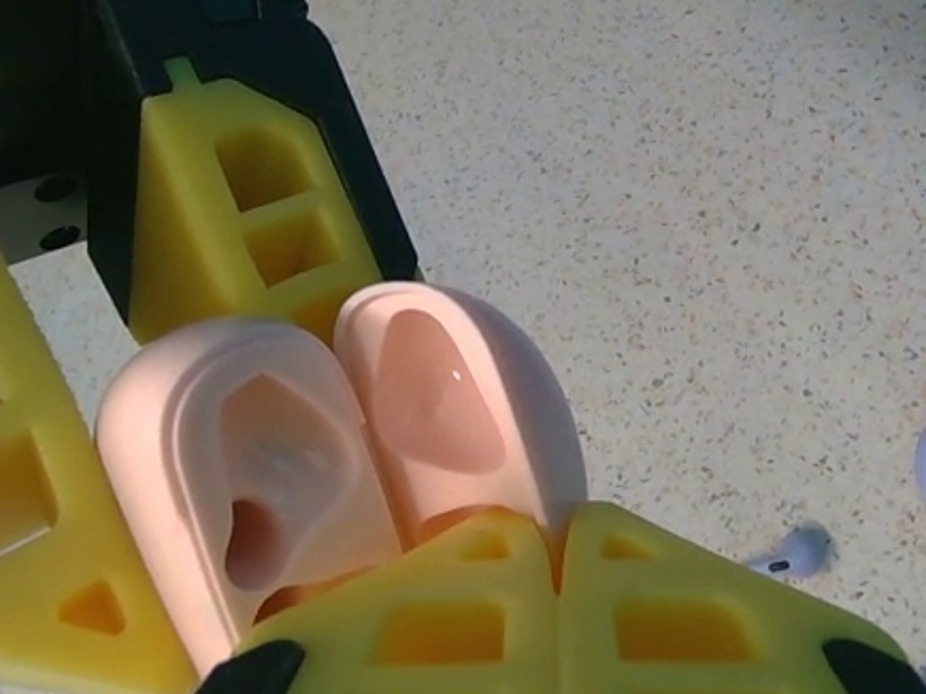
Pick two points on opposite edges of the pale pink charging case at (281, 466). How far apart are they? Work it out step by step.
True span ~ 4.4 cm
Opposite edges: (130, 526), (546, 362)
Span in pixels = sqrt((546 - 130)**2 + (526 - 362)**2) = 447 px
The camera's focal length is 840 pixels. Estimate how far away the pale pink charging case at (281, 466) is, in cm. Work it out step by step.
Distance = focal length * true span / span in pixels = 840 * 4.4 / 447 = 8.3 cm
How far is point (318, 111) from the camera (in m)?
0.108
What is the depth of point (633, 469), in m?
0.352
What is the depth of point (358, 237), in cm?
10.6
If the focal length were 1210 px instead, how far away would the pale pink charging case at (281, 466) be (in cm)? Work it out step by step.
Distance = focal length * true span / span in pixels = 1210 * 4.4 / 447 = 11.9 cm
